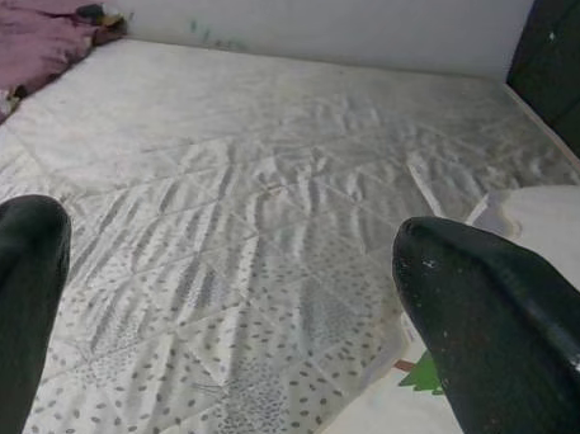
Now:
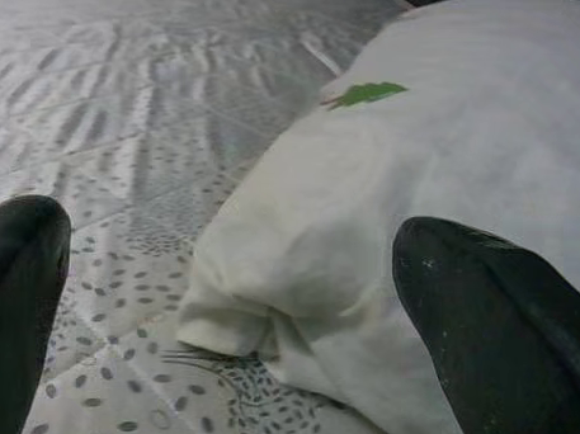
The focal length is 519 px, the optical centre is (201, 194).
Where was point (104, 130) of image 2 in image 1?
[212, 295]
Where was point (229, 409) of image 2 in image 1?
out of view
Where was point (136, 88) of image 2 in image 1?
[242, 238]
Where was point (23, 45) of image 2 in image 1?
[149, 174]
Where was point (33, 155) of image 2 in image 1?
[152, 324]
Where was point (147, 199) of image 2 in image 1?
[242, 389]
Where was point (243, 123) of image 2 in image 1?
[335, 290]
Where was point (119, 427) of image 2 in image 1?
out of view
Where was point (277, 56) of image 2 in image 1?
[379, 192]
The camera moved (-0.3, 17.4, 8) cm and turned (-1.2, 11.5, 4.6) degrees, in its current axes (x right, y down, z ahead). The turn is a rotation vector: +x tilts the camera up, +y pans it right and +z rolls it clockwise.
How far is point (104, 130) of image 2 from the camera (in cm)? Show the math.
In image 1: (212, 295)
Lens distortion: small
Without the rotation = (212, 295) rotated by (1.2, -11.5, -4.6) degrees = (115, 288)
Shift in y = 288 - 130 = 158 px
Pixels from centre = 288 - 194 = 94 px
Depth = (focal length * move down - pixels from centre * move ahead) / shift = (519 * 17.4 - 94 * 8) / 158 = (9030.6 - 752) / 158 = 8278.6 / 158 = 52.4 cm
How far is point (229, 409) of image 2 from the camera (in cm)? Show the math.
In image 1: out of view, so can't triangulate
Depth by eye: about 26.3 cm
